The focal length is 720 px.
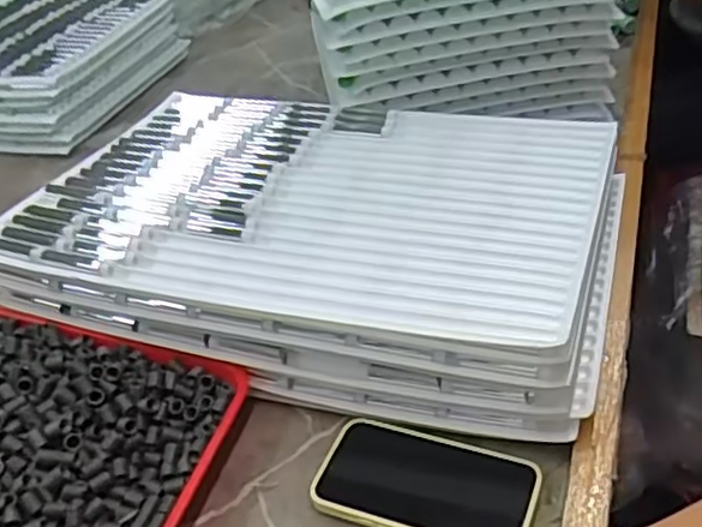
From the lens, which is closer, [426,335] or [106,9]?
[426,335]

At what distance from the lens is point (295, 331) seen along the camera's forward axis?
0.531 metres

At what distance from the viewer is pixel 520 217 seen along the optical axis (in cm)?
58.2

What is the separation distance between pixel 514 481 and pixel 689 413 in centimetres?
56.1

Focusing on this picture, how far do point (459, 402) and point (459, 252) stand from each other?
0.115m

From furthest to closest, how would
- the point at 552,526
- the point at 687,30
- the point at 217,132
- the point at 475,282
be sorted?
the point at 687,30
the point at 217,132
the point at 475,282
the point at 552,526

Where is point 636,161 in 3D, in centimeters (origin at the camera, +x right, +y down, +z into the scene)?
(30.8, -11.0, 75.2)

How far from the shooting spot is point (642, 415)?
949 millimetres

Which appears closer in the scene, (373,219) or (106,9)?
(373,219)

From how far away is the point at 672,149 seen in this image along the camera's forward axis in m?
1.086

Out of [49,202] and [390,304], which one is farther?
[49,202]

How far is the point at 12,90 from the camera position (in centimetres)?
97.9

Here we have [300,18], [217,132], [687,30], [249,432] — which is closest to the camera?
[249,432]

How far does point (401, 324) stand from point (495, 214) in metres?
0.157

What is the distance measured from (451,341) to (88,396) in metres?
0.280

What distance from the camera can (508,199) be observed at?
60.3 cm

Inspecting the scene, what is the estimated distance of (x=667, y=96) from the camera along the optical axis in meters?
1.018

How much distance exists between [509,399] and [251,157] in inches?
13.72

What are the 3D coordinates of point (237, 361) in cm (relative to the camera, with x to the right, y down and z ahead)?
(-8.7, 7.6, 57.0)

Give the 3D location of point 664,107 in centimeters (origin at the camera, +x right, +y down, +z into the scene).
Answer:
(46.2, -23.0, 102.2)

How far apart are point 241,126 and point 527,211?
323mm

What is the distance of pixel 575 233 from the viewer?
1.817ft

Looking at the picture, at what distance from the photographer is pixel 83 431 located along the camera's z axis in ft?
1.809
